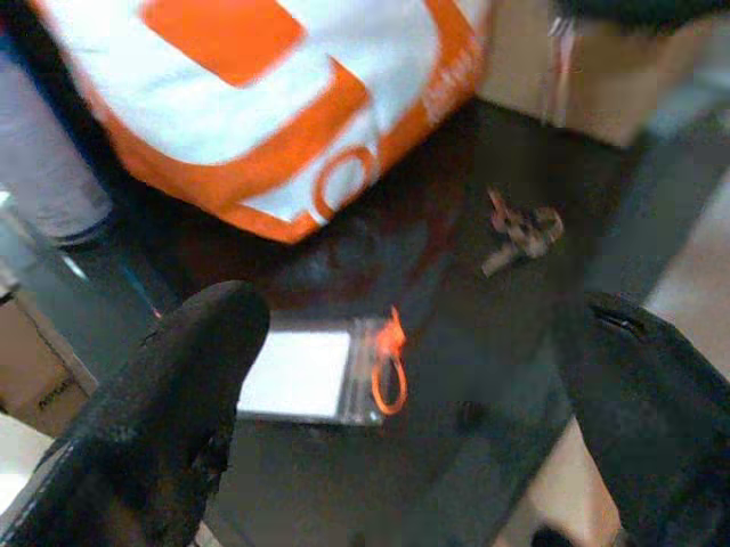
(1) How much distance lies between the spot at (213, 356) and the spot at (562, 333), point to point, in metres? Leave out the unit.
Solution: 0.067
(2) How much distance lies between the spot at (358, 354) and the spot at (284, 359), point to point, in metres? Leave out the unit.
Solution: 0.047
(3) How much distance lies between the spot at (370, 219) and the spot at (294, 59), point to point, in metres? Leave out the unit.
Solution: 0.141
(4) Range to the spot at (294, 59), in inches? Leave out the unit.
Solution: 10.4
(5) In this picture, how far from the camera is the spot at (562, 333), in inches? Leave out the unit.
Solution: 3.7
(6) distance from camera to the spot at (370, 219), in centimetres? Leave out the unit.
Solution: 37.4
